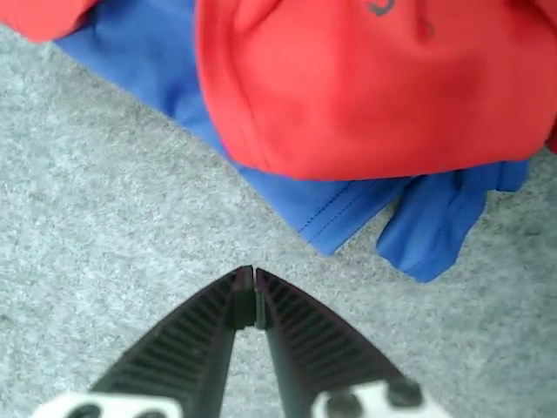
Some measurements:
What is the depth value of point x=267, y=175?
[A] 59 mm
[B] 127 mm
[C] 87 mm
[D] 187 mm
D
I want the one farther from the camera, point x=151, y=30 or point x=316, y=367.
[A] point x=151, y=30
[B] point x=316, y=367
A
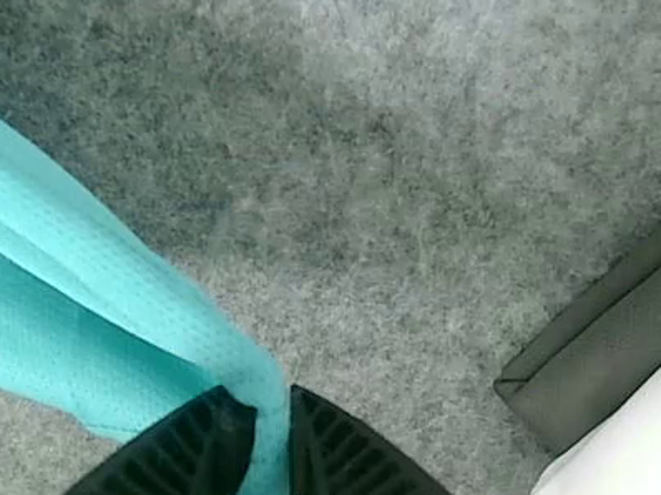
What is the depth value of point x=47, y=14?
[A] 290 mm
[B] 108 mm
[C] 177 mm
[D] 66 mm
C
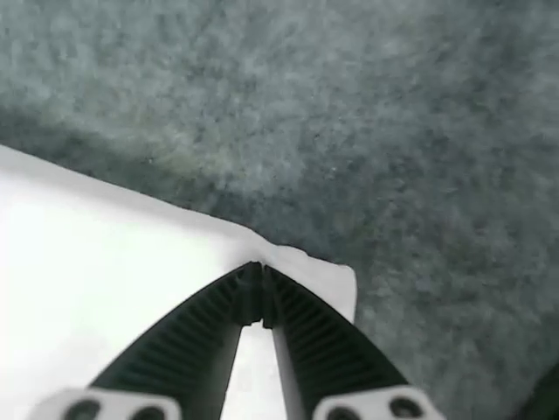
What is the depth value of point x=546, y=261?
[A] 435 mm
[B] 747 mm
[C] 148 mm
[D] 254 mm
C
